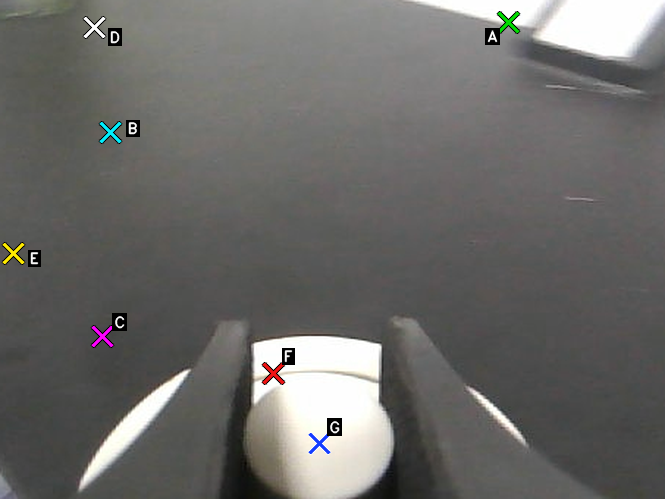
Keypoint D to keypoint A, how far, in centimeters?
54.0cm

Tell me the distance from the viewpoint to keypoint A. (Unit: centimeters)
90.7cm

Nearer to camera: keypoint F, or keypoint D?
keypoint F

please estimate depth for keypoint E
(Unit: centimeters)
54.0cm

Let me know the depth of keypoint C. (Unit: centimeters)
46.5cm

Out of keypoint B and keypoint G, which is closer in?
keypoint G

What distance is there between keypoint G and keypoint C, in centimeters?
39.1cm

